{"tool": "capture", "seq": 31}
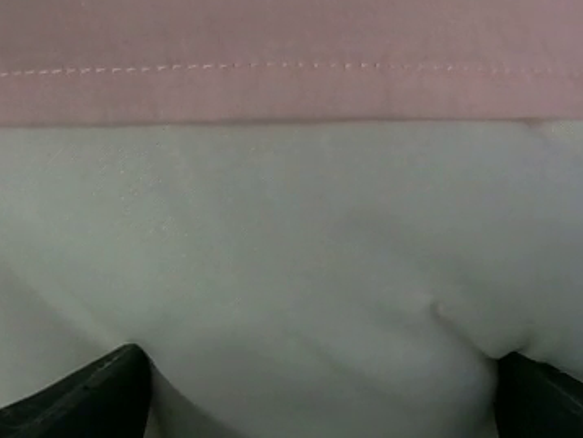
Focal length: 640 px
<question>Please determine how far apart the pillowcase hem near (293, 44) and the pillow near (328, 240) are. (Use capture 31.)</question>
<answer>Approx. 3.8cm</answer>
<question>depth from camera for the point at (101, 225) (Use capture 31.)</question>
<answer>Approx. 12.6cm</answer>
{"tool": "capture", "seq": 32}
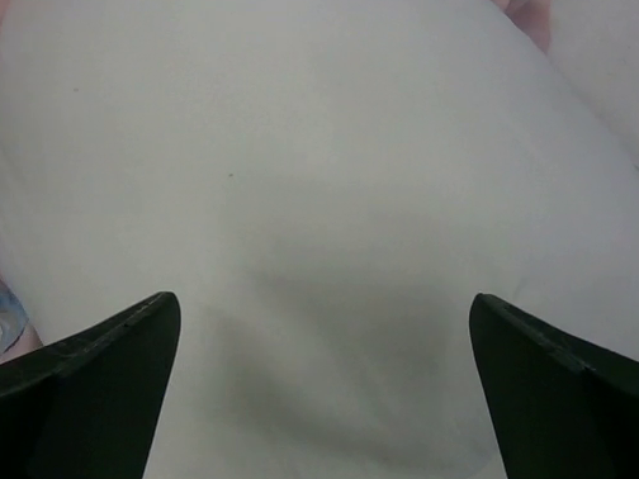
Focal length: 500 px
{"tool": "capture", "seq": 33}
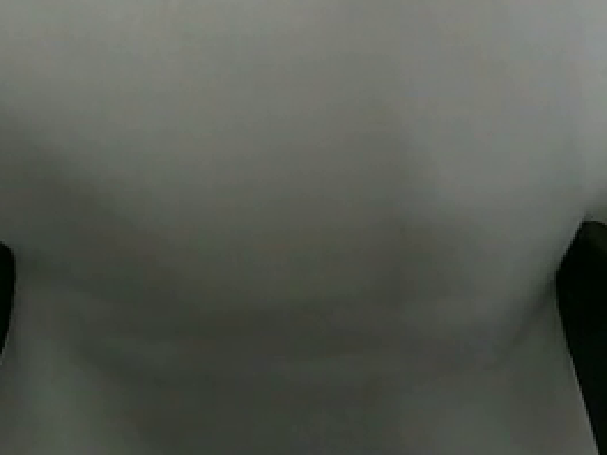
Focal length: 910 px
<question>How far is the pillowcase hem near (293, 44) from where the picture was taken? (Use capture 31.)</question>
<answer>Approx. 12.4cm</answer>
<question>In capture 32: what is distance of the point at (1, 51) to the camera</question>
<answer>Approx. 20.5cm</answer>
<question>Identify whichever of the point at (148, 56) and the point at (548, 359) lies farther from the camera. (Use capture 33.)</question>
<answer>The point at (548, 359)</answer>
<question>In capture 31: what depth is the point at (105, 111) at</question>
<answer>Approx. 12.7cm</answer>
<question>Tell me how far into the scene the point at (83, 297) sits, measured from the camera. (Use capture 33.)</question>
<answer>Approx. 14.3cm</answer>
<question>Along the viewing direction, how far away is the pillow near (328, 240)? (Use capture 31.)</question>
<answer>Approx. 12.0cm</answer>
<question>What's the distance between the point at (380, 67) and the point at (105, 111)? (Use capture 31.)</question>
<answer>Approx. 5.3cm</answer>
